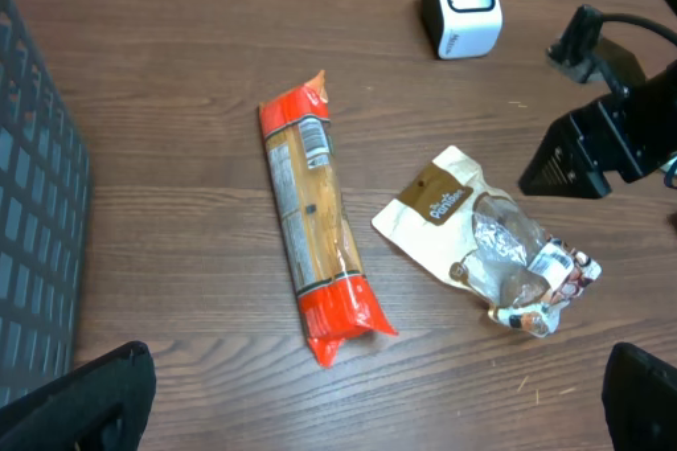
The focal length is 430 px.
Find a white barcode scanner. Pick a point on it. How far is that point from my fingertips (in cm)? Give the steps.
Where the fingertips would meet: pixel (367, 365), depth ≈ 9.5 cm
White barcode scanner: pixel (459, 0), depth ≈ 56.5 cm
Forward = object depth - fingertip depth = 56.5 - 9.5 = 47.0 cm
Right of the fingertips ≈ 11.7 cm
Down from the fingertips ≈ -31.6 cm
Total distance = sqrt(forward^2 + right^2 + down^2) = sqrt(47.0^2 + 11.7^2 + (-31.6)^2) = 57.8 cm
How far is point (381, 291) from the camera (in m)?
0.456
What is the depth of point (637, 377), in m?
0.078
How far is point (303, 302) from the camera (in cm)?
41.1
